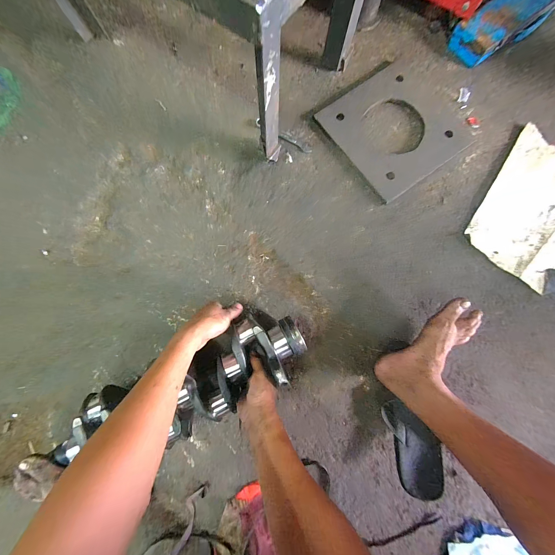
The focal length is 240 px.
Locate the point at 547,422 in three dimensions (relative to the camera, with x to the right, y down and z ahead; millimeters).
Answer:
(618, 331, 552)

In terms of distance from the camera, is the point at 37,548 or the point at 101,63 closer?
the point at 37,548

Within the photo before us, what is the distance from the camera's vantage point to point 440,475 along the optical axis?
18.62 inches

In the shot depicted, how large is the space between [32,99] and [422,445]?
1.253 metres

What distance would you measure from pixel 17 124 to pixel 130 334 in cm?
62.1

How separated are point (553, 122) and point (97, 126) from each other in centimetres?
126.3

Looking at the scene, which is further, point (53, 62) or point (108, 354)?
point (53, 62)

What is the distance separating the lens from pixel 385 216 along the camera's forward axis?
1.935ft

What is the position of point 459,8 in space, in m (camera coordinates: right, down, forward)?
(0.463, -0.685, 0.613)

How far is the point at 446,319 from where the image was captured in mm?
481

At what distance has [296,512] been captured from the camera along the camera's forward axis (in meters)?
0.290

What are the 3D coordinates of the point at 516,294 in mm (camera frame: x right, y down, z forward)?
(592, 42, 596)

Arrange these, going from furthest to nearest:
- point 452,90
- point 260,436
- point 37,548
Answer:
1. point 452,90
2. point 260,436
3. point 37,548

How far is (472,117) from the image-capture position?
0.649 m

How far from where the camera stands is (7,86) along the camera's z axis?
63.1cm

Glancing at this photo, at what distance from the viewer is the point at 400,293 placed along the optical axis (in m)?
0.582

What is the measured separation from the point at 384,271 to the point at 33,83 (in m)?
1.043

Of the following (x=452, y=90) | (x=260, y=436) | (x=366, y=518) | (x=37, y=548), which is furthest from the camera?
(x=452, y=90)

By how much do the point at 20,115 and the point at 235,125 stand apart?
553 millimetres

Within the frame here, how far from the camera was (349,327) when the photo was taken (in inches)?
22.42

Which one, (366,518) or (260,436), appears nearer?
(260,436)

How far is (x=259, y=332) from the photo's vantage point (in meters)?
0.451

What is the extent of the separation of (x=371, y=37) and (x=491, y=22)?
0.995 ft
